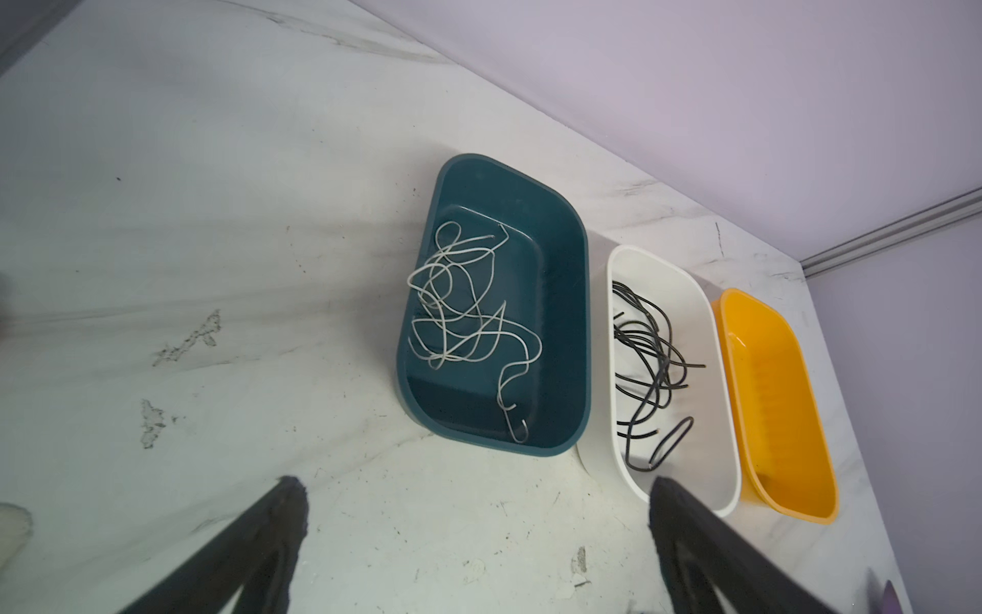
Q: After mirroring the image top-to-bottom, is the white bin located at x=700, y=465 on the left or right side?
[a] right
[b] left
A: a
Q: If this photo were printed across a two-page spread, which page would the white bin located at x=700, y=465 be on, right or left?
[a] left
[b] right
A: b
